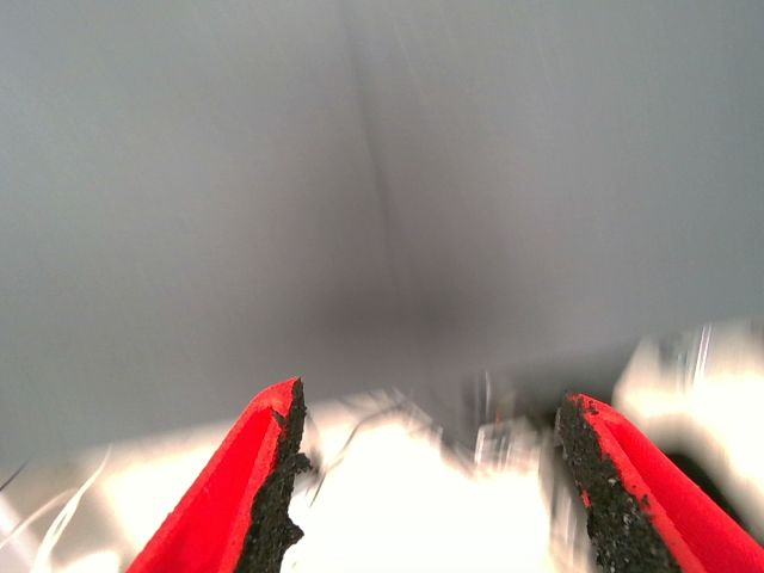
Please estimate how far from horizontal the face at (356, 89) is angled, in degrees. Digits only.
0
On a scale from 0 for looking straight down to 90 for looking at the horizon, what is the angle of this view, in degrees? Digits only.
25
